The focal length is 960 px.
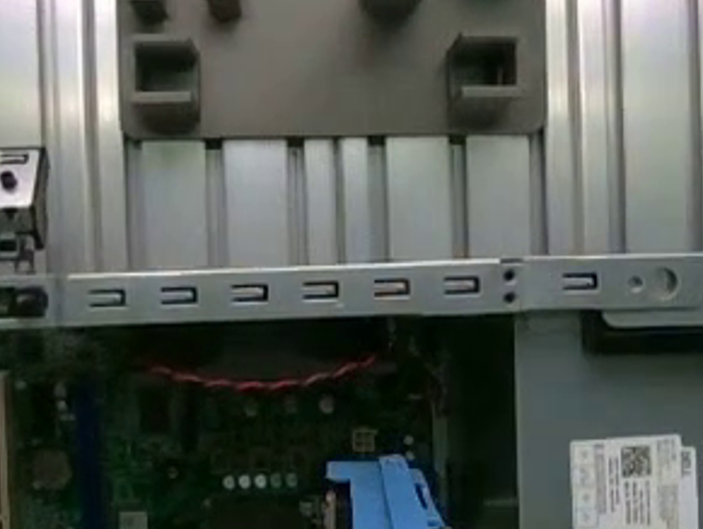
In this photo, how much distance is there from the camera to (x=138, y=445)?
0.45 m

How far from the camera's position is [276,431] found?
17.72 inches

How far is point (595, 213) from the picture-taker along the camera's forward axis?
481 mm

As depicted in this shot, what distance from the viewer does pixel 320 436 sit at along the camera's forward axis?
451mm

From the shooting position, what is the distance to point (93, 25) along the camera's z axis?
1.546ft

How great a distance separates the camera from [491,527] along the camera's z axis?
363mm

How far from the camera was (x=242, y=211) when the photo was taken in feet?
1.54

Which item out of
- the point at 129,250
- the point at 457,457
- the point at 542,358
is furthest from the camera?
the point at 129,250

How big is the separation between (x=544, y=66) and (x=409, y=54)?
0.221 ft

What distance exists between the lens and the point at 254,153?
1.545ft

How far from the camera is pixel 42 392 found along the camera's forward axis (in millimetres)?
442

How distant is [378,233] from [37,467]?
7.77 inches

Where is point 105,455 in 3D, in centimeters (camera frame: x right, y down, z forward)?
(-11.6, 9.0, 44.5)

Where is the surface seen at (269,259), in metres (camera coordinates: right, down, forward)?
(-0.040, -0.002, 0.470)

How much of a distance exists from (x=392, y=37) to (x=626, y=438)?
23.9cm

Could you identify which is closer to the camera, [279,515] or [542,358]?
[542,358]

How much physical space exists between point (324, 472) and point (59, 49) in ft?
0.80

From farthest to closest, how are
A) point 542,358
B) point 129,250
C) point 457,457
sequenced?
point 129,250 → point 457,457 → point 542,358

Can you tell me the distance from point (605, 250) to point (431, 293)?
20.7 centimetres

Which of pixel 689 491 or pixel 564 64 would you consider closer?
pixel 689 491

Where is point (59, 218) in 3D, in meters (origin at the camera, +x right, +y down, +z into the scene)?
(-0.143, -0.022, 0.468)

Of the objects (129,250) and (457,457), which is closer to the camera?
(457,457)

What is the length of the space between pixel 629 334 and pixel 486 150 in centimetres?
18.7
